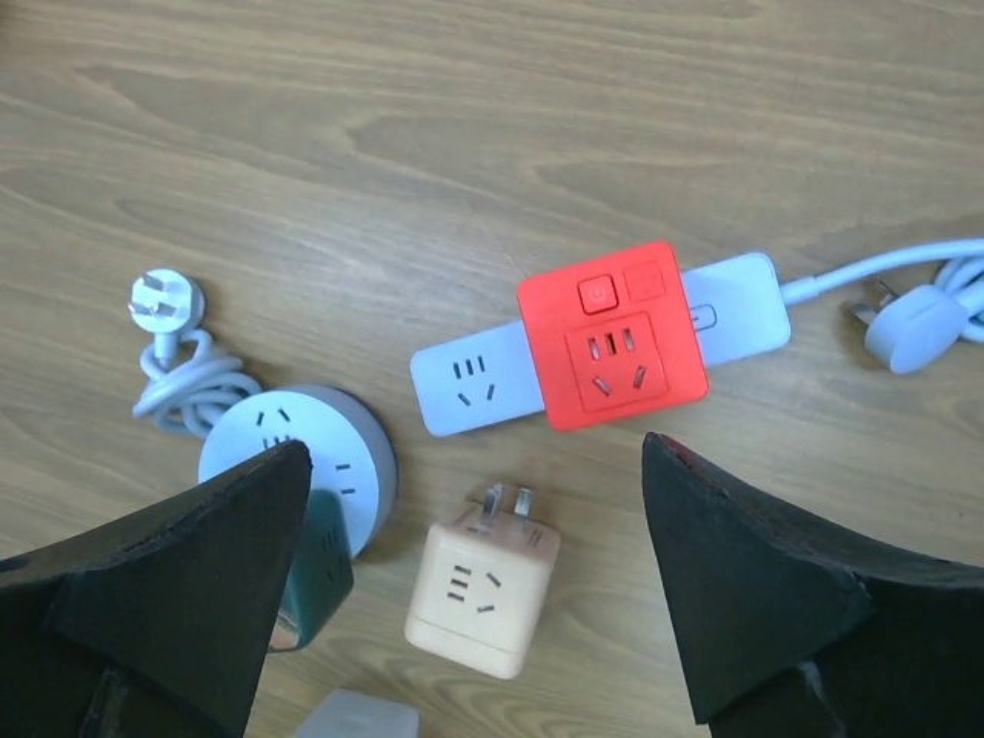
1. The beige cube adapter near (486, 568) to the round white socket hub near (354, 460), how far?
3.5 inches
2. Is the beige cube adapter near (486, 568) small enough across to fit a 5 inches opening? Return a boolean.
true
3. Give me the range from the camera to the round white socket hub near (354, 460).
12.0 inches
